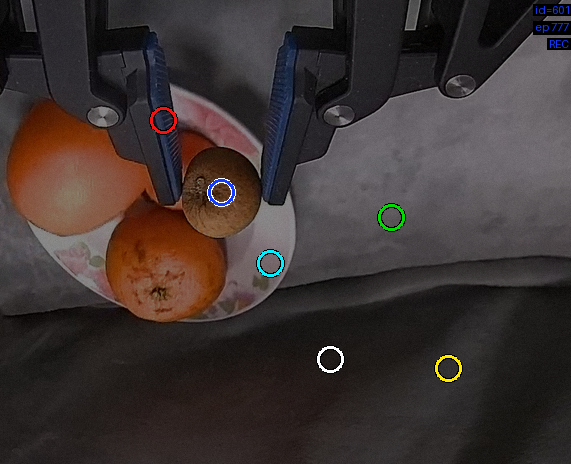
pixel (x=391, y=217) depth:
230 mm
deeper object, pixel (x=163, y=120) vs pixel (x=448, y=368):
pixel (x=448, y=368)
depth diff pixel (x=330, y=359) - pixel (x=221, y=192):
116 mm
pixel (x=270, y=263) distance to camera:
236 mm
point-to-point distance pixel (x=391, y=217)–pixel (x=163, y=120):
169 mm
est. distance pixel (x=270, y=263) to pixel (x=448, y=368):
119 mm
